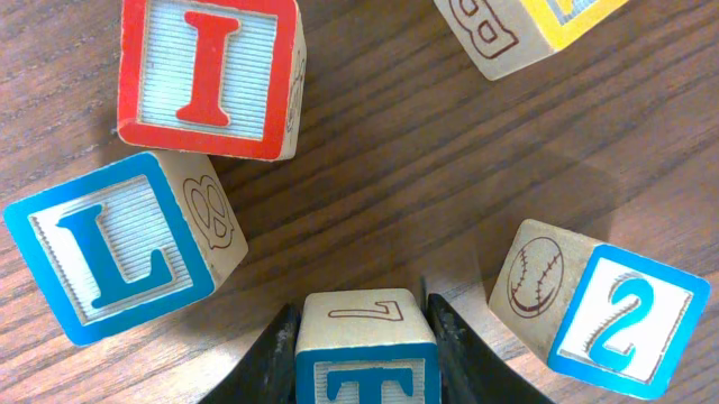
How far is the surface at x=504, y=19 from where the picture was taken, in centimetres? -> about 7.5 centimetres
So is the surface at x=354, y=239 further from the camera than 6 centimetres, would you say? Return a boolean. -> true
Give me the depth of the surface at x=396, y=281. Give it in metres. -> about 0.106 metres
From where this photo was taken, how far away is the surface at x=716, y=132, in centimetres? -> about 10.9 centimetres
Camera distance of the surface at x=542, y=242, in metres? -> about 0.093 metres
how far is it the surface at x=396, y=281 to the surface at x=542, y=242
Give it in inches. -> about 1.6 inches
